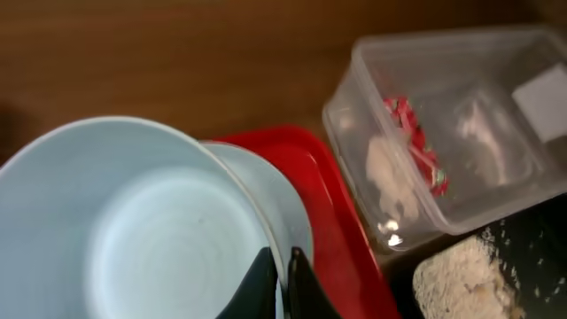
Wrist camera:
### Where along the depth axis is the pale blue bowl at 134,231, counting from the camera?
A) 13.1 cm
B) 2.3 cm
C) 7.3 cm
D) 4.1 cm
A) 13.1 cm

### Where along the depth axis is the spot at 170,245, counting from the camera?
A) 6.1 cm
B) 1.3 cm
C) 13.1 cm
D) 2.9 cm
C) 13.1 cm

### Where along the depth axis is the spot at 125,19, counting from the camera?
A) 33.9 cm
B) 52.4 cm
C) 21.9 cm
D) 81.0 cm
A) 33.9 cm

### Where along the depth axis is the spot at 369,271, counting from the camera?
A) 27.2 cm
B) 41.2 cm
A) 27.2 cm

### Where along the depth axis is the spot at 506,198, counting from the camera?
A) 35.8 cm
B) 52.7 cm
A) 35.8 cm

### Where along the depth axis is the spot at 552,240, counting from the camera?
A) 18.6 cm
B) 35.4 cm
B) 35.4 cm

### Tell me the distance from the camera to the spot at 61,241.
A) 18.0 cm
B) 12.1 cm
B) 12.1 cm

